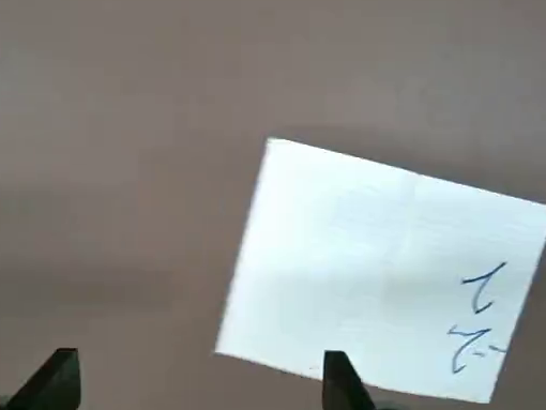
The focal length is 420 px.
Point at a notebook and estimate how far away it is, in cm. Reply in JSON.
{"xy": [385, 262], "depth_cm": 38.4}
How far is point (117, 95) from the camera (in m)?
0.356
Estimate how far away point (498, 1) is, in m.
0.353
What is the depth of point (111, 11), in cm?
34.4
